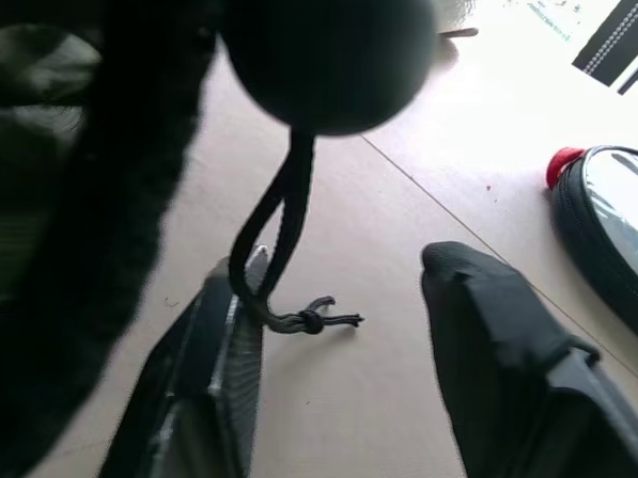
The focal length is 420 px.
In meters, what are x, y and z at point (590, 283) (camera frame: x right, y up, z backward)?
(0.140, -0.023, -0.221)

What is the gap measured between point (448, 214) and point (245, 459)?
17.8 centimetres

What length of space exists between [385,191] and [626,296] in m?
0.129

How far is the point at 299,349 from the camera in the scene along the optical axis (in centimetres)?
13.1

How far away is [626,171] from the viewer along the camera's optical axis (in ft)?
0.871

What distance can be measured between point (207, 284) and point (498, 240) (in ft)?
0.599

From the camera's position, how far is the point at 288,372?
0.409ft

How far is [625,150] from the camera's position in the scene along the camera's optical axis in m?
0.280

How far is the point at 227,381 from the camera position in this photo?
0.198 feet

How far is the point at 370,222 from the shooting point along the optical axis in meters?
0.190

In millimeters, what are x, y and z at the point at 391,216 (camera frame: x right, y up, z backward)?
(34, 11, -200)

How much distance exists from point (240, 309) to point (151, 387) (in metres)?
0.019

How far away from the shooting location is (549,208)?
257 mm

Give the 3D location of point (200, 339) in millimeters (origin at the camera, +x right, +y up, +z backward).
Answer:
(-18, -15, -63)

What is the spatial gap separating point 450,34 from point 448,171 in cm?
16.9

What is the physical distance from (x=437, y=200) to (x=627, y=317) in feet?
0.355

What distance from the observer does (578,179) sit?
0.246m

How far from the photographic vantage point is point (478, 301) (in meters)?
0.066
